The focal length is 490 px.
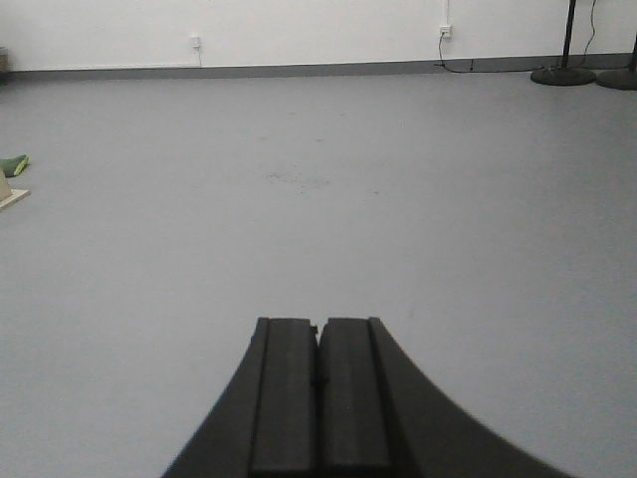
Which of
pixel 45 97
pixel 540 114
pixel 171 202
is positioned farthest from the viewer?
pixel 45 97

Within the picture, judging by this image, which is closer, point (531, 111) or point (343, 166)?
point (343, 166)

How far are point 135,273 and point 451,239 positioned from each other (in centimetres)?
109.7

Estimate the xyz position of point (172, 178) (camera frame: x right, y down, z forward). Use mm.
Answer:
(-693, -210, 2391)

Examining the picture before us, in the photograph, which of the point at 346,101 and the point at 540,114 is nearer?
the point at 540,114

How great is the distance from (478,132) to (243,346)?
5.887 ft

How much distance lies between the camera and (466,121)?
269.4 centimetres

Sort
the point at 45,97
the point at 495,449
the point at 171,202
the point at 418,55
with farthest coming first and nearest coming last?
the point at 45,97
the point at 418,55
the point at 171,202
the point at 495,449

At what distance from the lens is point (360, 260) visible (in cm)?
164.6

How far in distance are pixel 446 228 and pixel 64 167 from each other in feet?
6.664

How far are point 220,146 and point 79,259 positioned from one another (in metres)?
1.100

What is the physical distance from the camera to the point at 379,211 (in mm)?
1926

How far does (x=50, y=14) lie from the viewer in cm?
427.5

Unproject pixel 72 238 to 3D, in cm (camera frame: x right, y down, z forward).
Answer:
(-96.3, 6.5, 196.4)

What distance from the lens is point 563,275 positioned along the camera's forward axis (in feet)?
4.871

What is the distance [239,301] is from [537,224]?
1.068 meters

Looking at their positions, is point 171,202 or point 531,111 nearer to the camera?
point 171,202

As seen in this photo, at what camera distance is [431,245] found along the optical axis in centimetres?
168.9

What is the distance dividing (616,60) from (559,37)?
1.274ft

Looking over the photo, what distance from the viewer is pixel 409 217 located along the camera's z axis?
1859mm

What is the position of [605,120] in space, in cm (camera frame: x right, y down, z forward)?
(148.2, -51.7, 252.8)

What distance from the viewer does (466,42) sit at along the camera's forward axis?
351.2 centimetres

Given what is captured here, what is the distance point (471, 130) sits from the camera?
2.573 metres
